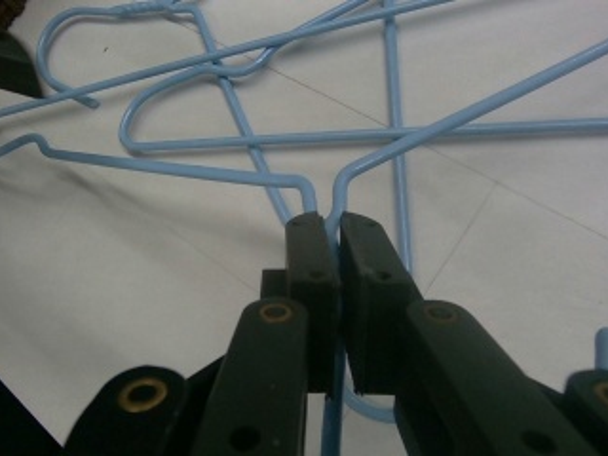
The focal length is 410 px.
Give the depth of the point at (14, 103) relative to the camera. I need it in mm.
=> Approximately 232 mm
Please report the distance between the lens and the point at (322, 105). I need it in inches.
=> Approximately 8 in
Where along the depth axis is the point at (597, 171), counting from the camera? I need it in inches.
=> Approximately 6 in
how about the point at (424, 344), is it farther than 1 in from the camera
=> Yes
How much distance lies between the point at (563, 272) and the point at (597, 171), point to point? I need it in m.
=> Approximately 0.04 m
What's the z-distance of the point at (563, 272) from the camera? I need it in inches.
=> Approximately 6 in
